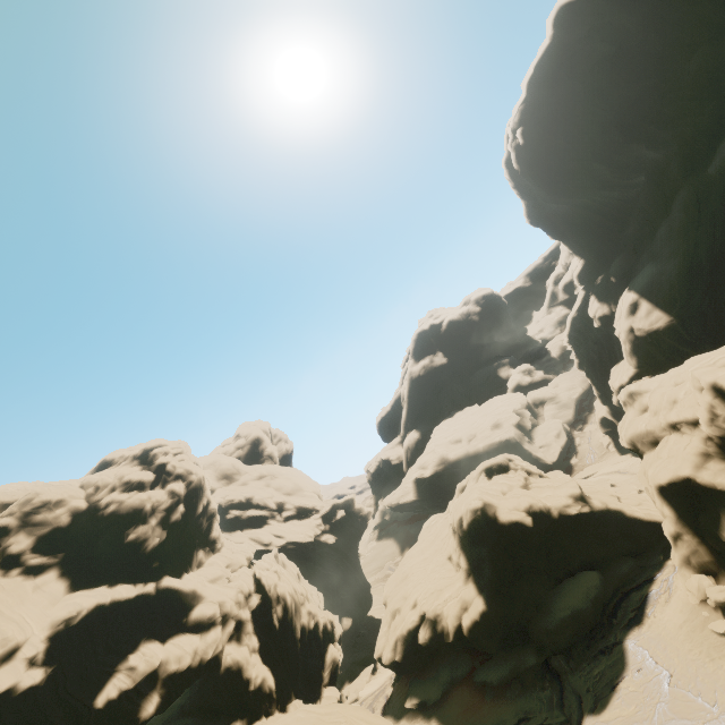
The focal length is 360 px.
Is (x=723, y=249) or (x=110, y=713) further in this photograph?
(x=723, y=249)

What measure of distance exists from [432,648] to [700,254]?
42.8m

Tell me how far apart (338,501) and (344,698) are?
93.5 feet

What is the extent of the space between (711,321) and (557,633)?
2869cm

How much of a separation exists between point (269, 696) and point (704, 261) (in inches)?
2119

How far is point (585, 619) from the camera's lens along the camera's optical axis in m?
26.6

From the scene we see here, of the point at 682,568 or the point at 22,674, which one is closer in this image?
the point at 682,568

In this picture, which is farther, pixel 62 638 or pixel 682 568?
pixel 62 638

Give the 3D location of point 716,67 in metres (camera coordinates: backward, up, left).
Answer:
(-30.09, 24.50, -29.39)

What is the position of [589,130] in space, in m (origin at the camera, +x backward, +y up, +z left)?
(-38.12, 24.36, -23.89)

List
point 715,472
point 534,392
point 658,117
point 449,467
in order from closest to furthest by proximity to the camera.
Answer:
point 715,472 < point 658,117 < point 449,467 < point 534,392

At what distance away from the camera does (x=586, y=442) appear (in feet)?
204

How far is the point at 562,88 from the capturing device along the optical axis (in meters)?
38.1

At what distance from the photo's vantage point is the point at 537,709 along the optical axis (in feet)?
78.1

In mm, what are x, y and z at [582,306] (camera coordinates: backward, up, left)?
(-51938, 8034, -31568)

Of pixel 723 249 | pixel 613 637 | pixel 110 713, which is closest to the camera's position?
pixel 613 637

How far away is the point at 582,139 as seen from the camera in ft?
128

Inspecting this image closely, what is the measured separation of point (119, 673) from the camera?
2905cm

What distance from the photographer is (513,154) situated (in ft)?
147

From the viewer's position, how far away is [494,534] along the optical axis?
100 feet

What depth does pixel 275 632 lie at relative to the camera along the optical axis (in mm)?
35500

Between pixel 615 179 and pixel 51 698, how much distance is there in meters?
70.3

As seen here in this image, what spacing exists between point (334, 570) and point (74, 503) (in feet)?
123
